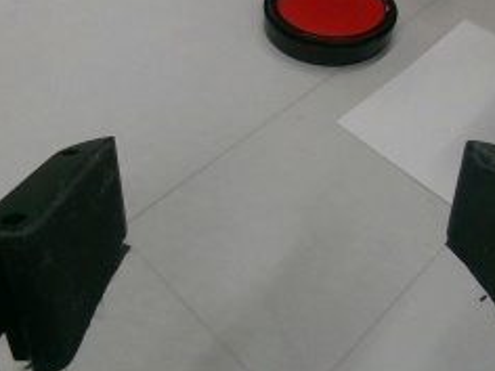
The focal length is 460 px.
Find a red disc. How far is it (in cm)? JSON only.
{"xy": [330, 5], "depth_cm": 23.5}
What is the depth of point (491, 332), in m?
0.155
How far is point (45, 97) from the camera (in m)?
0.214
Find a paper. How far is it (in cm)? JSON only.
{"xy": [479, 91], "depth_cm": 21.8}
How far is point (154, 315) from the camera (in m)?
0.157
